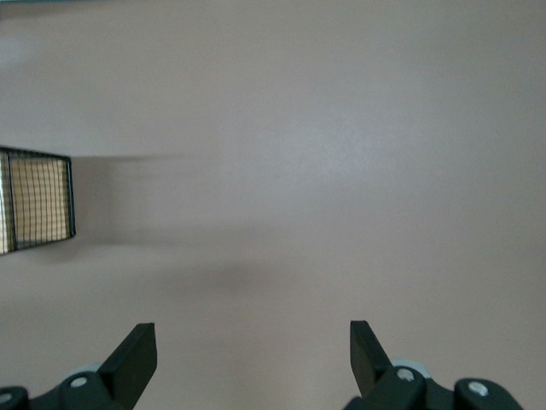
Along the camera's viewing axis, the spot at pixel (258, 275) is 25.2 in out.
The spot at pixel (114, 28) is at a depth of 24.2 in.
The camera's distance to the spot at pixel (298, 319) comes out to 25.4 in.
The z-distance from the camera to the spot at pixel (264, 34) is 24.0 in.
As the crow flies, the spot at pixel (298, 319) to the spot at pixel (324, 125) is 14.9 in.
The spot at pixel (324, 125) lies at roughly 24.3 in from the camera.
